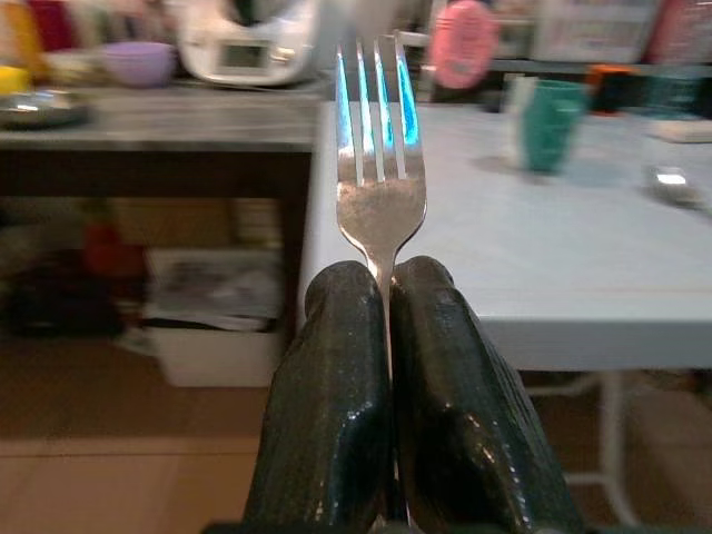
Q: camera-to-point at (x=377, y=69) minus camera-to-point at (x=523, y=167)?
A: -38.9 centimetres
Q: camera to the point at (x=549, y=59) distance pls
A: 90.9 centimetres
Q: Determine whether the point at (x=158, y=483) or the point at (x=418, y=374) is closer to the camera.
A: the point at (x=418, y=374)
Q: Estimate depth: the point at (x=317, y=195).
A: 44.6 centimetres
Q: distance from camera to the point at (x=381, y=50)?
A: 14.3 centimetres
